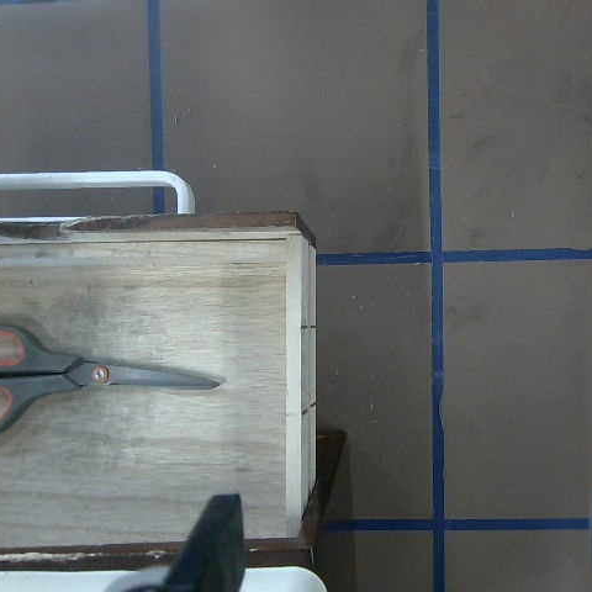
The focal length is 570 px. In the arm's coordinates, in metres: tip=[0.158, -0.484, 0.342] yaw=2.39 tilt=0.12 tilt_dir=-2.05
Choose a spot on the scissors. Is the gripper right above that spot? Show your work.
Scissors: at (15, 370)
Going straight down, the gripper lands at: (401, 368)
Error right in the image ≈ -0.263 m
Error up in the image ≈ 0.017 m
Image right, in the arm's axes = (cos(yaw), sin(yaw)) = (cos(2.39), sin(2.39)) = (-0.731, 0.683)
Image up, in the arm's axes = (-sin(yaw), cos(yaw)) = (-0.683, -0.731)
Move = error right · image right + error up · image up = -0.263 · (-0.731, 0.683) + 0.017 · (-0.683, -0.731) = (0.181, -0.192) m
New position = tip + move = (0.158, -0.484) + (0.181, -0.192) = (0.339, -0.676) m
Distance to move = √(0.181² + (-0.192)²) = 0.264 m
Lined up (within 0.02 m)? 0.264 ≥ 0.02, so no
